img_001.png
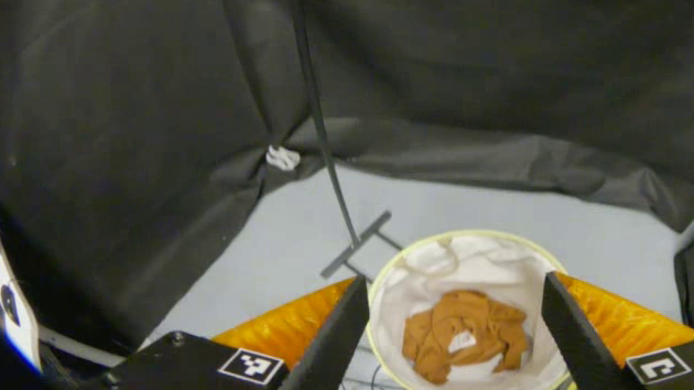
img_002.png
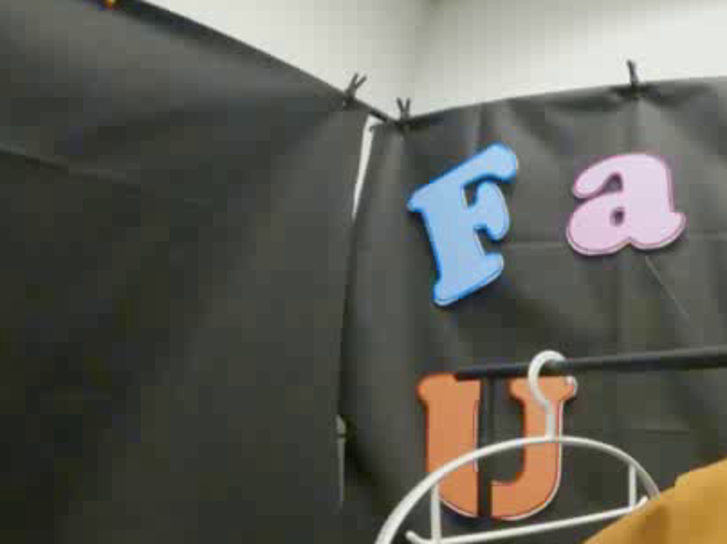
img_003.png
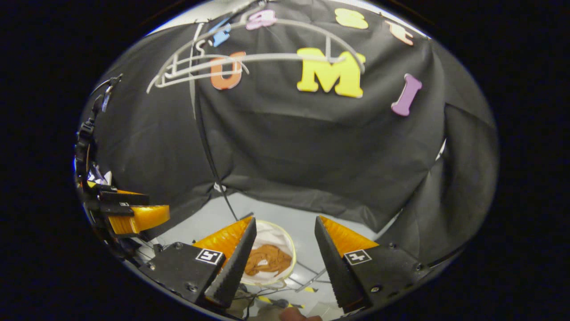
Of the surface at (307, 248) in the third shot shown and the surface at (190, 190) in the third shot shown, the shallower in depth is the surface at (307, 248) in the third shot shown.
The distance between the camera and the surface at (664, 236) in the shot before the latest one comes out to 0.920 meters.
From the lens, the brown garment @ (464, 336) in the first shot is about 0.646 meters away.
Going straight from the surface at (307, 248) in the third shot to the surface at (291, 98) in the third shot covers 1.204 meters.
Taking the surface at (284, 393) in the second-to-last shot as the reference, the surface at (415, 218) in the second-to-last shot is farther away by 0.202 meters.
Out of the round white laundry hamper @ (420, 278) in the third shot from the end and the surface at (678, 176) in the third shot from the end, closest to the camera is the round white laundry hamper @ (420, 278) in the third shot from the end.
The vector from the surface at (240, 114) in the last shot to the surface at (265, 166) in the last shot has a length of 0.480 meters.
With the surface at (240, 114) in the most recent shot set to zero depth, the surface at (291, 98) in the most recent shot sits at -0.132 meters.
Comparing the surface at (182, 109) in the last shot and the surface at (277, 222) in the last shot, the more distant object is the surface at (277, 222) in the last shot.
